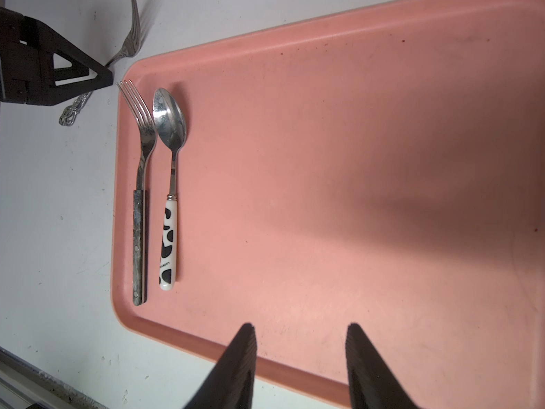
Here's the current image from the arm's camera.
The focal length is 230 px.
Operator: To end up at the pink tray at pixel (362, 177), should the spoon at pixel (170, 124) be nudged left or right?
Robot: Right.
Operator: Which way across the photo must the pink tray at pixel (362, 177) be dragged so that it reaches the dark-handled fork at pixel (143, 159)? Answer right or left.
Robot: Left.
